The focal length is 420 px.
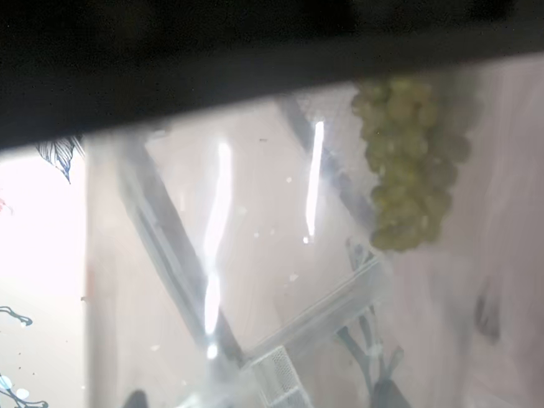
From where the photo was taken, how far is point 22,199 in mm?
536

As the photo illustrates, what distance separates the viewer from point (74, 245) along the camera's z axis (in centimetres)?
57.5

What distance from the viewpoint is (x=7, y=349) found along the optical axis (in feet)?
1.928

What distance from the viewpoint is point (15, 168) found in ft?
1.715

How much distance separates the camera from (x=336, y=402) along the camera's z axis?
17.6 cm

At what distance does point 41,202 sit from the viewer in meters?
0.545

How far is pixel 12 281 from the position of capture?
0.563 meters

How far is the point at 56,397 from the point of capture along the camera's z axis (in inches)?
24.75

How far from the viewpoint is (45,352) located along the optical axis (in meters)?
0.605
